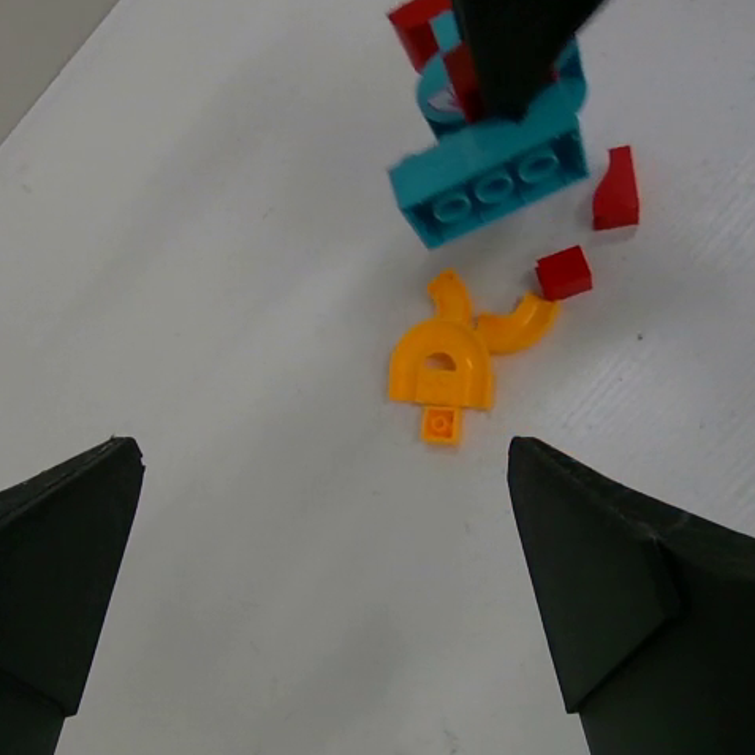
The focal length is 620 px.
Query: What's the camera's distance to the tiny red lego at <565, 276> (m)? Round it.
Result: About 0.27 m.
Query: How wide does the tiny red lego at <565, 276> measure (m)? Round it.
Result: About 0.02 m.
